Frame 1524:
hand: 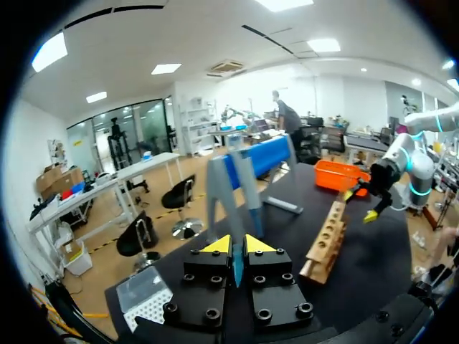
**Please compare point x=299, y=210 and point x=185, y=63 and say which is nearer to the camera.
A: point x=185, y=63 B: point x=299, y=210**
B

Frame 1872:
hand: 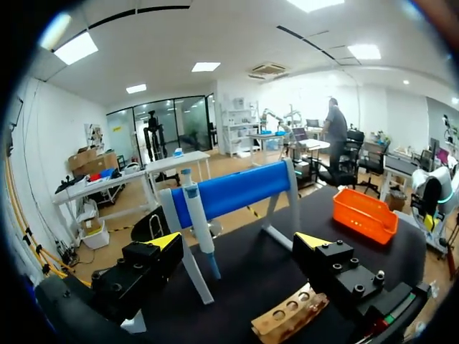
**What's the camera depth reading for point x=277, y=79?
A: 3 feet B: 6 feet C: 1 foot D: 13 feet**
D

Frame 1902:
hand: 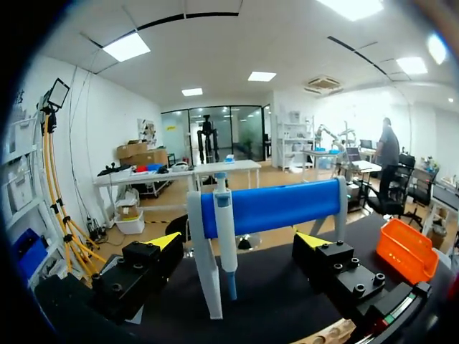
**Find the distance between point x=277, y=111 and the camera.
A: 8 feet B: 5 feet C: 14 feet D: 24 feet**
C

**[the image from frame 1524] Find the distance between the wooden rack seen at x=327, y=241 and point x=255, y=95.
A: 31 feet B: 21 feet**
B

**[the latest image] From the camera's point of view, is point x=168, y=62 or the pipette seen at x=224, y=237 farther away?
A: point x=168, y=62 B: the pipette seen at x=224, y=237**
A

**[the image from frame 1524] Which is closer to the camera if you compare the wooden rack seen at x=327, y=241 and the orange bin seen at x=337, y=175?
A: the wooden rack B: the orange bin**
A

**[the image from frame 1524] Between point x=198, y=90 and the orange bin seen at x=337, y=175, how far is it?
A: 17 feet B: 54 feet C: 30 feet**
A

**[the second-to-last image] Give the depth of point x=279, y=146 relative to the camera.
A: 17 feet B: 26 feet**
A

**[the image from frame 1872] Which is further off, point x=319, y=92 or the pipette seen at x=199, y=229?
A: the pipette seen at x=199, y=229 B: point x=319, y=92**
B

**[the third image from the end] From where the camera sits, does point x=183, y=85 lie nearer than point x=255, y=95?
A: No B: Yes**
B

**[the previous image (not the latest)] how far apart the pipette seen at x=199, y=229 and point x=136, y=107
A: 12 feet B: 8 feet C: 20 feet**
C

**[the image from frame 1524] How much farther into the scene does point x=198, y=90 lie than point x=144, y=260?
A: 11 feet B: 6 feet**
A

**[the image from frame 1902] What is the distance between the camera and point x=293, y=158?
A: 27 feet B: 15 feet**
B

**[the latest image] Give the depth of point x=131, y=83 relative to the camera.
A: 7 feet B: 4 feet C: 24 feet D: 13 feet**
A

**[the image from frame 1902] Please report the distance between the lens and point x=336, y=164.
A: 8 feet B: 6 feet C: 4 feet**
B

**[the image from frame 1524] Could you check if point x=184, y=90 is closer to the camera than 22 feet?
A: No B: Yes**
B

